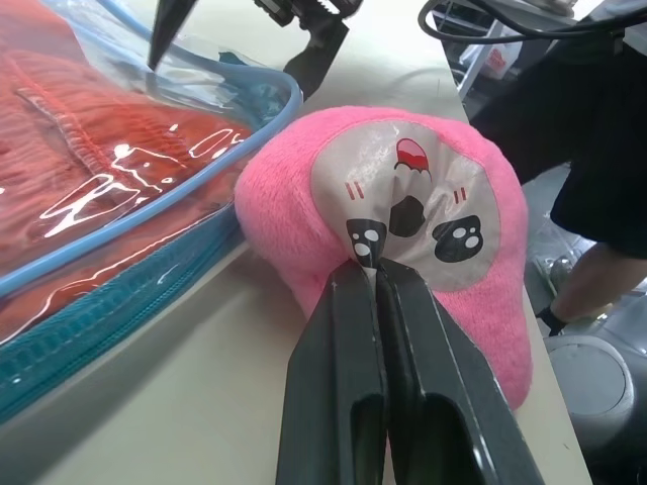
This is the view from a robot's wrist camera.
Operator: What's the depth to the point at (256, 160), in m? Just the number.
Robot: 0.112
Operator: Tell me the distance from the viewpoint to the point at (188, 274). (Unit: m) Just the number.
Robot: 0.132
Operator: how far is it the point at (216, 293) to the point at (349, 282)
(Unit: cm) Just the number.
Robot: 8.1
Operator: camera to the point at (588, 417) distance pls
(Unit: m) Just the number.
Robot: 0.277
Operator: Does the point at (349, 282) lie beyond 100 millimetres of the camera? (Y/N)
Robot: N.
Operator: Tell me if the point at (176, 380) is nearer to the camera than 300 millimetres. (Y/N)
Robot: Y.
